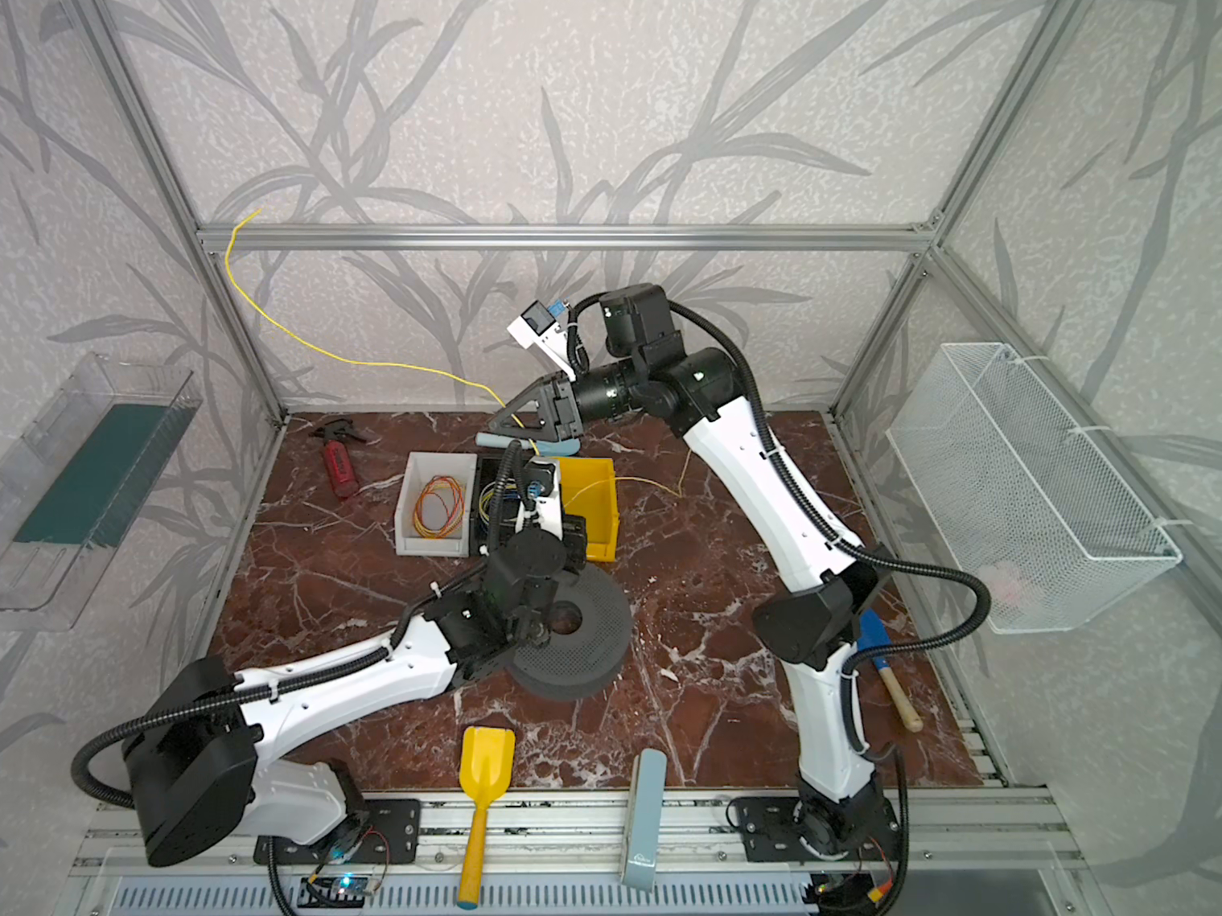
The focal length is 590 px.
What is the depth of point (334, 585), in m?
0.983
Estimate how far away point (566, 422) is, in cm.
62.8
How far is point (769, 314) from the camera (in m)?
1.120
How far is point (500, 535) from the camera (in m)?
0.690
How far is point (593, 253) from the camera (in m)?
1.017
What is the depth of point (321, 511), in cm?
108.5
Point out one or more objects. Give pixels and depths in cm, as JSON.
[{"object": "grey perforated cable spool", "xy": [599, 645], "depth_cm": 84.7}, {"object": "white storage bin", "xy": [436, 503], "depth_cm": 101.5}, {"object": "black storage bin", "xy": [487, 469], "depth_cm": 104.3}, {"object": "aluminium frame rail", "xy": [896, 240], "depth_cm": 97.2}, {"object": "orange and red cable coil", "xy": [438, 511], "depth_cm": 101.3}, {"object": "yellow and blue cable coil", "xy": [512, 499], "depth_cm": 108.1}]
